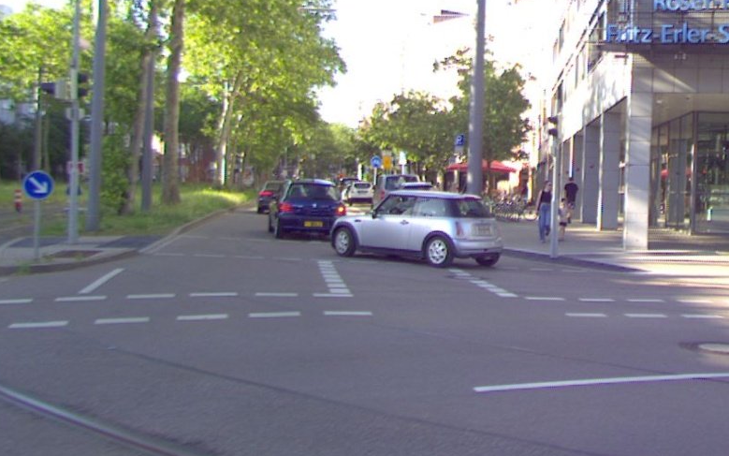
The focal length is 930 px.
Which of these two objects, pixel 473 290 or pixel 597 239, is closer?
pixel 473 290

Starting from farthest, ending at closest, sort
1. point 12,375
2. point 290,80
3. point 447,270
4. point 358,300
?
point 290,80, point 447,270, point 358,300, point 12,375

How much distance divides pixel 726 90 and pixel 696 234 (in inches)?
239

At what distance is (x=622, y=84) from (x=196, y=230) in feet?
40.4

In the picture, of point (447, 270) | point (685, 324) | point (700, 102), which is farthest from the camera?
point (700, 102)

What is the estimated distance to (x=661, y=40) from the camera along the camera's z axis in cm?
2112

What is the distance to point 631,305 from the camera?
1174 cm

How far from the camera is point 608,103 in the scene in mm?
27565

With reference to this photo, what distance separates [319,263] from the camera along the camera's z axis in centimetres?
1761

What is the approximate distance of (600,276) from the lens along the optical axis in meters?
17.2

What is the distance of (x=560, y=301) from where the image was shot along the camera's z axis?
12.0 metres

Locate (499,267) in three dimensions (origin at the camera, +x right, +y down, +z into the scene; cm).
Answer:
(272, 76, 1846)

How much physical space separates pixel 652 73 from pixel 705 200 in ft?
35.3

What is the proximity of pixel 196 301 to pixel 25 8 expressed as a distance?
68875 mm

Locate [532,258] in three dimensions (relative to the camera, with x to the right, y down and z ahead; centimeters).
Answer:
(386, 69, 2103)

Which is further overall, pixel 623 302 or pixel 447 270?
pixel 447 270

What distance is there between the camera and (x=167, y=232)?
24.0 meters

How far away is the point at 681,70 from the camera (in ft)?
72.9

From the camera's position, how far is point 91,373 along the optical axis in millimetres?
7614

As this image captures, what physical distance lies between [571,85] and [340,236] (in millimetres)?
27474

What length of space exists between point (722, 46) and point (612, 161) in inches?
320

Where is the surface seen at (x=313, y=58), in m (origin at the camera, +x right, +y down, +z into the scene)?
(-2.81, -9.88, 57.65)

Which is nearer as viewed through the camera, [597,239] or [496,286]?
[496,286]
